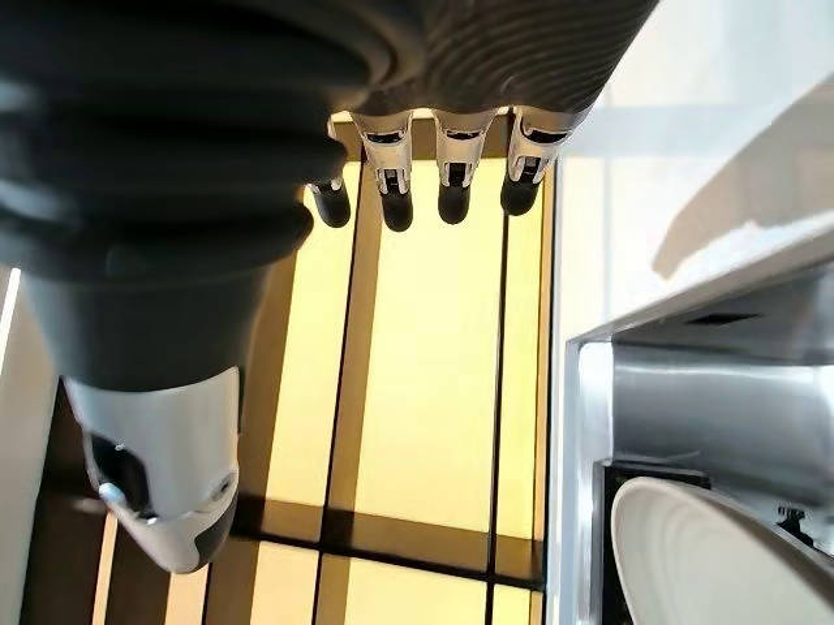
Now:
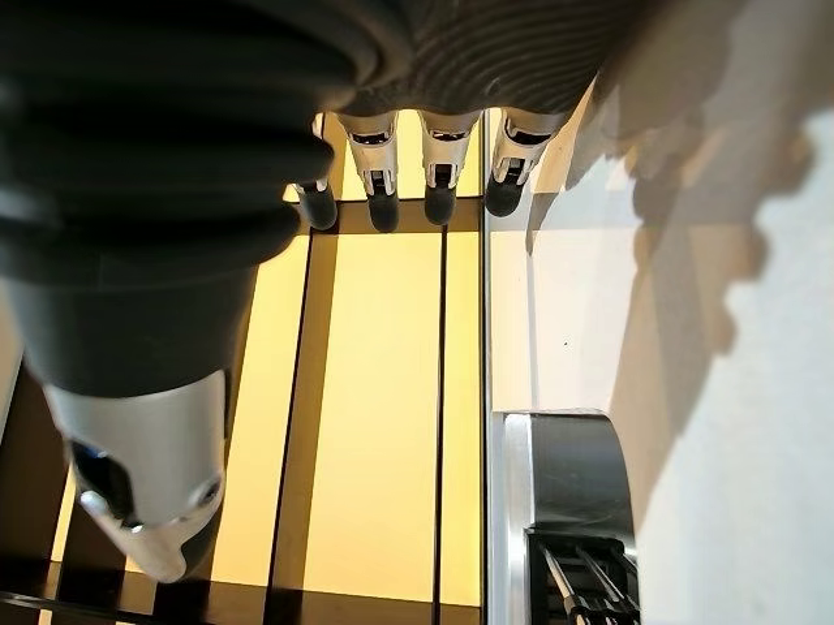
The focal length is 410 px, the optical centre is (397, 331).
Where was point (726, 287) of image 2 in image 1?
out of view
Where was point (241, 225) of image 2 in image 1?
on the gripper
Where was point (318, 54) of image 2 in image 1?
on the gripper
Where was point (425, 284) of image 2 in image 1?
[483, 217]
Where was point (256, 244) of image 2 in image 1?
on the gripper
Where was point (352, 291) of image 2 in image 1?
hidden
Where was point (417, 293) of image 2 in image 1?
[474, 227]
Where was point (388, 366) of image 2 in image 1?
[440, 308]
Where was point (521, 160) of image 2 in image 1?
moved
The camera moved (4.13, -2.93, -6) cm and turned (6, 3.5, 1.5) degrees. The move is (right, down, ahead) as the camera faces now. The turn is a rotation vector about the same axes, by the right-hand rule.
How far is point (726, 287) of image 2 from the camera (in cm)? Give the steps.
Same point in image 1: out of view, so can't triangulate
Estimated depth ≈ 6.5 cm
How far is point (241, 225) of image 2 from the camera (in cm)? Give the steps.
Same point in image 1: it moves with the camera, so can't triangulate
Estimated depth ≈ 6.3 cm
